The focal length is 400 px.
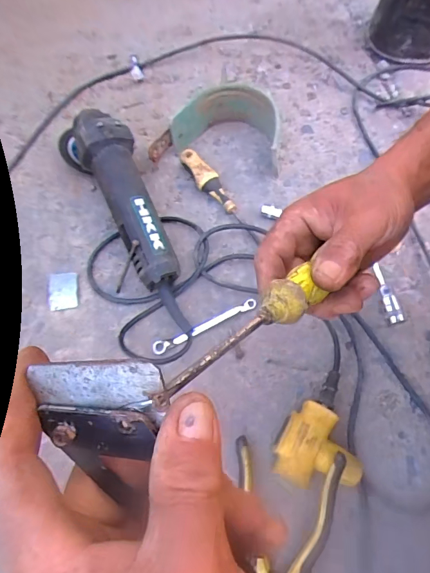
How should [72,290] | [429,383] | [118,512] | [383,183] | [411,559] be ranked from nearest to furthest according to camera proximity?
1. [118,512]
2. [383,183]
3. [411,559]
4. [429,383]
5. [72,290]

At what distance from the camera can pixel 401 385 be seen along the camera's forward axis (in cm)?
47.9

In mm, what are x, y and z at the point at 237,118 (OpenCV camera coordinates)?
(36, -267, 645)

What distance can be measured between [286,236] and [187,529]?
0.195 metres

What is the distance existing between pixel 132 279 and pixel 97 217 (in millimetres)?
118

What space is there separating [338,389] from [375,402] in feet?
0.144

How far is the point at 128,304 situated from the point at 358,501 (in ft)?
1.132

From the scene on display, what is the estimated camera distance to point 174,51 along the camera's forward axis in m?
0.714

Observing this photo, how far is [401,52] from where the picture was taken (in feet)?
2.268

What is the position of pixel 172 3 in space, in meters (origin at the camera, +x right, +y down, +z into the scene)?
(-0.080, -0.538, 0.770)

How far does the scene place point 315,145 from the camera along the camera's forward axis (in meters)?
0.633

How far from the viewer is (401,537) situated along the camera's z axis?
0.417 m

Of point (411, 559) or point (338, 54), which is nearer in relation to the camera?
point (411, 559)

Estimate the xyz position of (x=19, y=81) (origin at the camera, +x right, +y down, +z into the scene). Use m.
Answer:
(-0.333, -0.349, 0.690)

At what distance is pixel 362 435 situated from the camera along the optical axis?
0.458 metres

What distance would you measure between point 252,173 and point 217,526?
1.772ft

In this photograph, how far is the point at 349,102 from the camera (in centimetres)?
66.8

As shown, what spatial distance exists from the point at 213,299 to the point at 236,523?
1.226 ft

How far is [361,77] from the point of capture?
0.697m

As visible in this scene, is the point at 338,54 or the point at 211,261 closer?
the point at 211,261

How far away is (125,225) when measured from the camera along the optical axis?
501 millimetres

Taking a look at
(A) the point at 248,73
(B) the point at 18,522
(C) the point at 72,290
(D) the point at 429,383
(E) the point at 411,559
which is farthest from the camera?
(A) the point at 248,73

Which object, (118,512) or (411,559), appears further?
(411,559)
